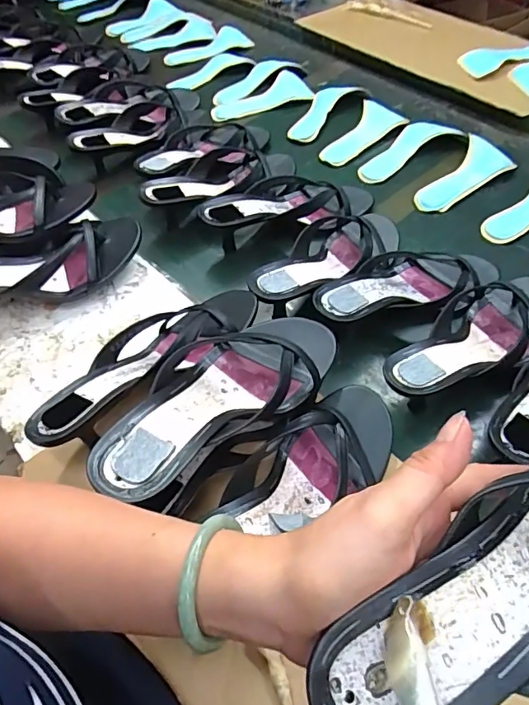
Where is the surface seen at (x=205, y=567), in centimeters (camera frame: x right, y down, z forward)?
(-2.6, 9.5, 22.1)

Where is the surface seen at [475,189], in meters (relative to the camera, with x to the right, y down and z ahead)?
(0.298, -0.230, 0.705)

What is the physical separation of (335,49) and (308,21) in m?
0.092

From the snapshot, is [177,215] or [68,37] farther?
[68,37]

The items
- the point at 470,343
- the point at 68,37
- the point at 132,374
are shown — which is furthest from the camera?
the point at 68,37

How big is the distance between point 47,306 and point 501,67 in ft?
2.786

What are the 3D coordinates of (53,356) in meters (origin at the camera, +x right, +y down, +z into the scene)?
(-0.222, 0.004, 0.526)

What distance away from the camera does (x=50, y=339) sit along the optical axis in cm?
53.9

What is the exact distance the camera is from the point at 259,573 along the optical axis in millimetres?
207

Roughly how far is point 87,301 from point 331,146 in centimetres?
45.9

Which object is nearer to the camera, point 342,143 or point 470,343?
point 470,343

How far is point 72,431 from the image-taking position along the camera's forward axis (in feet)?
1.309

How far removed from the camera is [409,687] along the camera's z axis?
177 millimetres

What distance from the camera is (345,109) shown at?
847mm

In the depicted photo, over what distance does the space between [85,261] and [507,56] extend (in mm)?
808

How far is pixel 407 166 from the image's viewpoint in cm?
75.0

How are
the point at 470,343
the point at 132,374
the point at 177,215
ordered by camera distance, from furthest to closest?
the point at 177,215 > the point at 470,343 > the point at 132,374

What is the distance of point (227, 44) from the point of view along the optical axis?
1.049 m

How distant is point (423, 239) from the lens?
64.8cm

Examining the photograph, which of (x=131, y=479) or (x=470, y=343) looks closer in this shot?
(x=131, y=479)

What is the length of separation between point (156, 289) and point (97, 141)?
28.7cm

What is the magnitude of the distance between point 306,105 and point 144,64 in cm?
34.6

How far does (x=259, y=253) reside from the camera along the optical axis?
630 mm
